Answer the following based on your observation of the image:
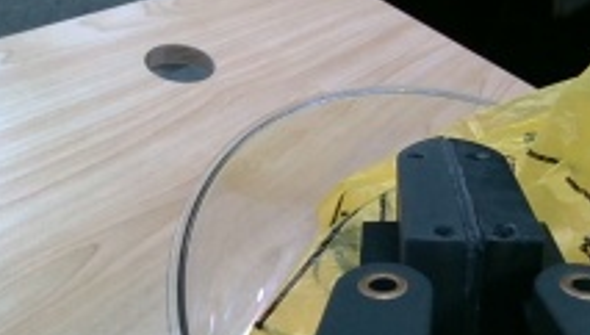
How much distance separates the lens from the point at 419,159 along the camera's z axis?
0.112 meters

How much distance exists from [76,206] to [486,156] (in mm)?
280

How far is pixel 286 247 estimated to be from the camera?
34.5 centimetres

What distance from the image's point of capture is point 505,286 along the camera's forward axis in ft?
0.255

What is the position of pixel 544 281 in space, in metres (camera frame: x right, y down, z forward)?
(0.030, 0.014, 0.069)

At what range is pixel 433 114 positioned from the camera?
0.478 m

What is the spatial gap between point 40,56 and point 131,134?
3.83 inches

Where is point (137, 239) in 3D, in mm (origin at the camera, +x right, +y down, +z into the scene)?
(-81, 38, 335)

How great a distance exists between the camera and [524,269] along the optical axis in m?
0.077

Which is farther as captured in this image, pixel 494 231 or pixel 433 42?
pixel 433 42

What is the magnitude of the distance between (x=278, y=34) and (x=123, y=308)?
0.959ft

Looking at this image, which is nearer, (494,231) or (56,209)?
(494,231)

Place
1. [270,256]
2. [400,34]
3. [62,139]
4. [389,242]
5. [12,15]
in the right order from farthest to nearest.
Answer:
1. [12,15]
2. [400,34]
3. [62,139]
4. [270,256]
5. [389,242]

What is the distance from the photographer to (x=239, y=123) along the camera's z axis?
16.70 inches

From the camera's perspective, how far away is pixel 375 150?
427 millimetres

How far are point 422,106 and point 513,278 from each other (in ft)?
1.370

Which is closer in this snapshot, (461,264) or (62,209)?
(461,264)

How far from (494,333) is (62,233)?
289 millimetres

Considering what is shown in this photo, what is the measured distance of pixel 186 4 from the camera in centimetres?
52.9

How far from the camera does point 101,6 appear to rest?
5.717 feet

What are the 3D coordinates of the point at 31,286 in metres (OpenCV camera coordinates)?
(-0.120, 0.055, 0.304)

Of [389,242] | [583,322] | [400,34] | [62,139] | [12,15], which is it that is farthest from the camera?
[12,15]
